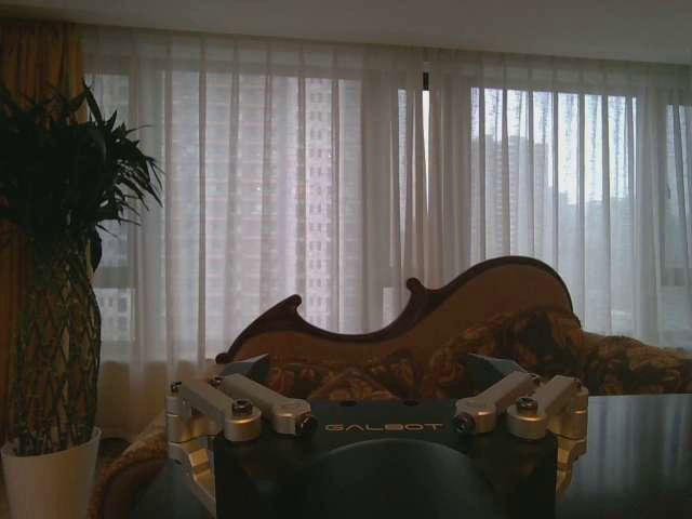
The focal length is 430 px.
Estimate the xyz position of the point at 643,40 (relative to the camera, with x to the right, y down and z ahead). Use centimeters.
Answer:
(163.3, -123.0, 231.6)

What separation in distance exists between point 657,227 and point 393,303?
1917 millimetres

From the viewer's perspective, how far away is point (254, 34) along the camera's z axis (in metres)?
2.354

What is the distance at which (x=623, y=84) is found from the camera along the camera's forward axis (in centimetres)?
285.1

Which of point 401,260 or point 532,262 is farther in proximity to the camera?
point 401,260

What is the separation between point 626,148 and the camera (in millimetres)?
2849

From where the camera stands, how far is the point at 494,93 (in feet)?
9.010

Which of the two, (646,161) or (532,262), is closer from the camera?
(532,262)

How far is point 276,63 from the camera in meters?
2.540

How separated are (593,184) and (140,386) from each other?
3121 mm

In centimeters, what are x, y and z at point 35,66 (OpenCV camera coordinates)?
(-164.6, -104.8, 223.7)

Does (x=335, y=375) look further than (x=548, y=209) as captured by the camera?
No

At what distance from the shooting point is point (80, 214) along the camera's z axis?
1.695 m

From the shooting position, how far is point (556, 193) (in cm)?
278.4

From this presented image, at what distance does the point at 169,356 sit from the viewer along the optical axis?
2459mm

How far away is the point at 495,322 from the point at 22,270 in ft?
7.579

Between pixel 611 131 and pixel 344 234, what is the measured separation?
194.6 centimetres

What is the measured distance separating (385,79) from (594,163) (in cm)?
150.0

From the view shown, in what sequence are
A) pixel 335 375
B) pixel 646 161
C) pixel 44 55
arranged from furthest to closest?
pixel 646 161 → pixel 44 55 → pixel 335 375

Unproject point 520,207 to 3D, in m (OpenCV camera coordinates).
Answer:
(1.131, -0.374, 2.759)

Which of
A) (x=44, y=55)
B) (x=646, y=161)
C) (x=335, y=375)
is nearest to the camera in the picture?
(x=335, y=375)

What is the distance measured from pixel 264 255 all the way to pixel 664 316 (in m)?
2.706

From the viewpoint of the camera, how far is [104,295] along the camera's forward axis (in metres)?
2.441
